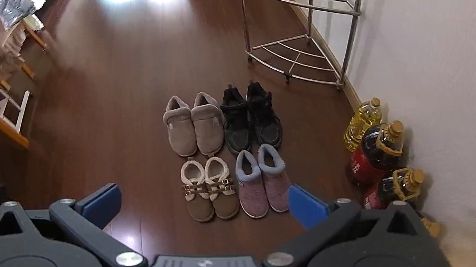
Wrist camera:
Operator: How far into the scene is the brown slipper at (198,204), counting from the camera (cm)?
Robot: 87.6
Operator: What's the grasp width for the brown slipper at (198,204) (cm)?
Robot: 8.3
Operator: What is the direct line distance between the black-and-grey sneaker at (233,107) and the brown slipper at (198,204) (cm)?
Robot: 37.4
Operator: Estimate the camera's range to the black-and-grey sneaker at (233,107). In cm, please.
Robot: 93.4
